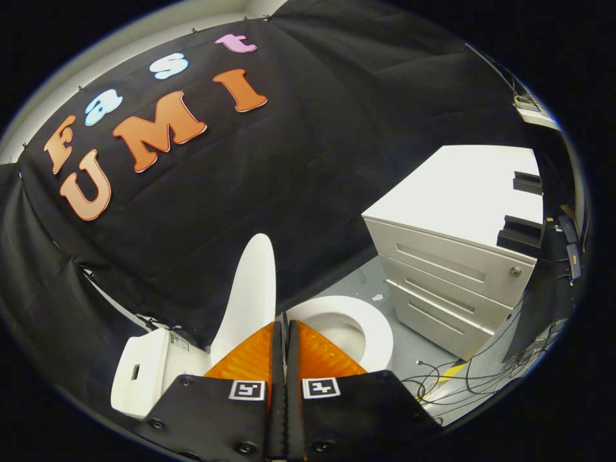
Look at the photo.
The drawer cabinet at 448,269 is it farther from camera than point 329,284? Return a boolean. false
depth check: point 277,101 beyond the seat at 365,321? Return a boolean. true
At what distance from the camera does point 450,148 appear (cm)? 56.0
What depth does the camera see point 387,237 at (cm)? 50.2
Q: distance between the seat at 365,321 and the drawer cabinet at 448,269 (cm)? 23.9
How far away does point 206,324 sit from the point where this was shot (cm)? 122.3
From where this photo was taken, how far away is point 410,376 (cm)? 53.3
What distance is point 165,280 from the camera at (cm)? 98.4
